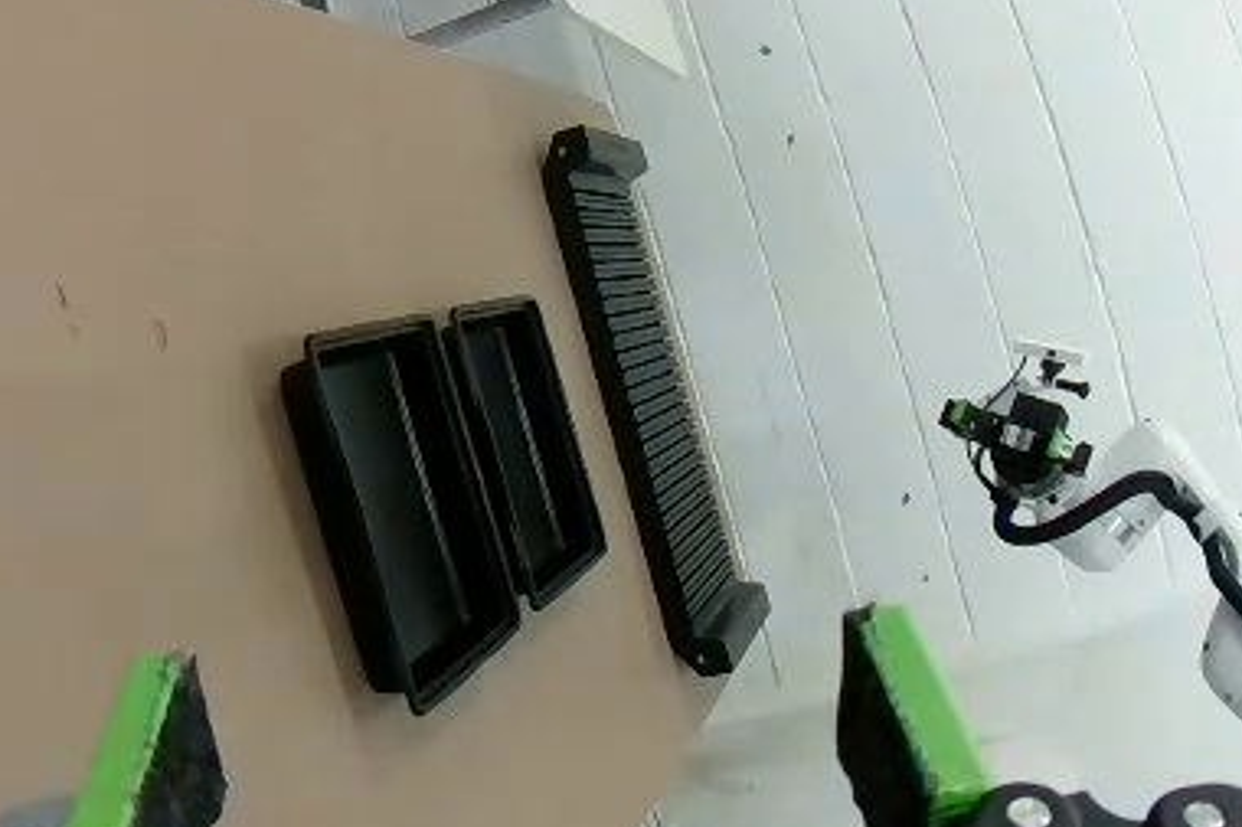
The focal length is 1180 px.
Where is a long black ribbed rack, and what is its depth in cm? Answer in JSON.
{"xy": [717, 609], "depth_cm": 104.0}
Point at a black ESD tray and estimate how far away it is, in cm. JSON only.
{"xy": [370, 397], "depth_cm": 63.3}
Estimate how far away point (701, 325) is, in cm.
214.6
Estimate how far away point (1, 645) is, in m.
0.359
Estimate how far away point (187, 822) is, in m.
0.119
